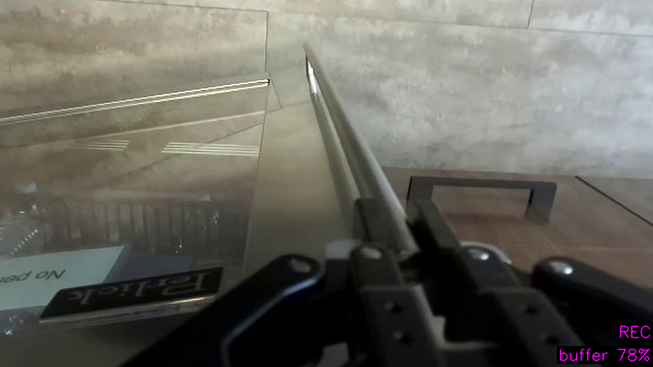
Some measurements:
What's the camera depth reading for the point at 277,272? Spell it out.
Twelve centimetres.
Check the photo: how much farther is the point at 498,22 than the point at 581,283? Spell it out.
Seventy-seven centimetres.
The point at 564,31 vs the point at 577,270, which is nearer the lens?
The point at 577,270.
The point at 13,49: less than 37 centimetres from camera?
Nope.
